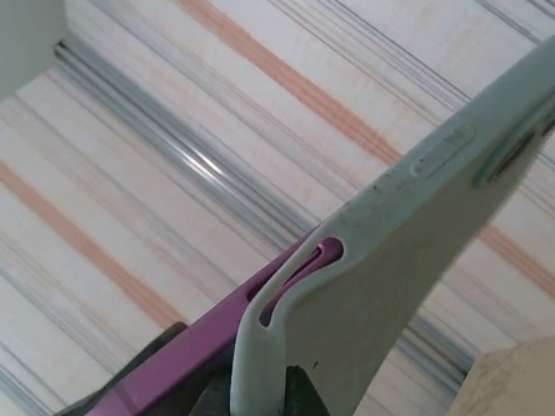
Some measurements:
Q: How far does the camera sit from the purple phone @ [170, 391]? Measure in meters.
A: 0.082
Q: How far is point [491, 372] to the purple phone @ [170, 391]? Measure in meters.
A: 0.772
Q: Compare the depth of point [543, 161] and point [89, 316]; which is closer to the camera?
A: point [543, 161]
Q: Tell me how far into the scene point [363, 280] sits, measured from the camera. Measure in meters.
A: 0.105
